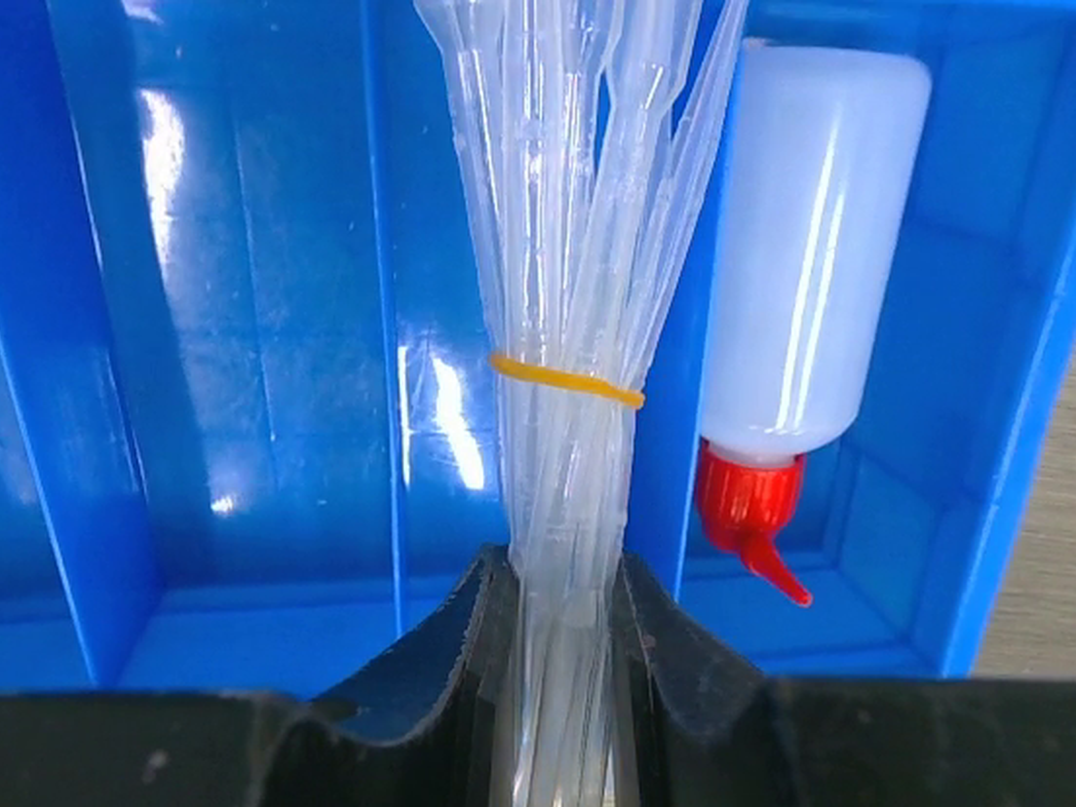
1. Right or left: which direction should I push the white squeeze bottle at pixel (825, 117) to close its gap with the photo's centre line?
left
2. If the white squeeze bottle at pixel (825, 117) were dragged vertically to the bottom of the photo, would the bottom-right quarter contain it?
yes
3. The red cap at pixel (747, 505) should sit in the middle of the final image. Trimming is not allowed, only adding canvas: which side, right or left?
right
